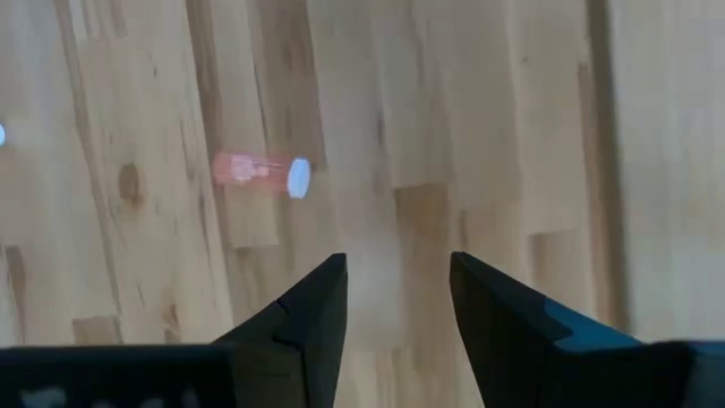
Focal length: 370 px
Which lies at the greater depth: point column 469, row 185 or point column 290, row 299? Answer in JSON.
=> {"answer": "point column 469, row 185"}
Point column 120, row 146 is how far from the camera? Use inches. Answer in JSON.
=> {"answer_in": 10.9}
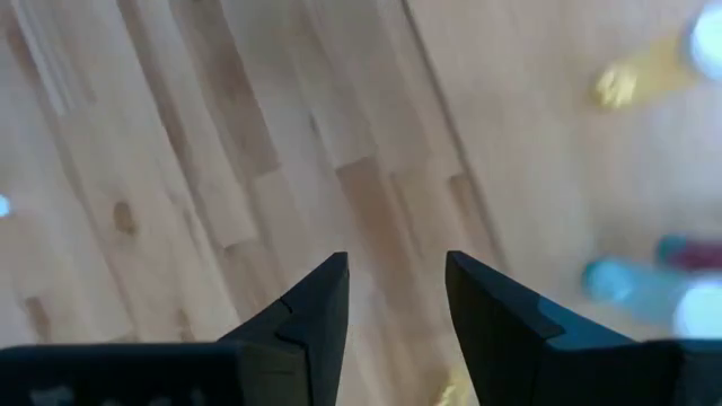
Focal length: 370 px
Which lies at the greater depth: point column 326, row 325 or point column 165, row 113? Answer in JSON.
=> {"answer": "point column 165, row 113"}
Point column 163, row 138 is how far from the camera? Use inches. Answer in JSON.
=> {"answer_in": 13.1}
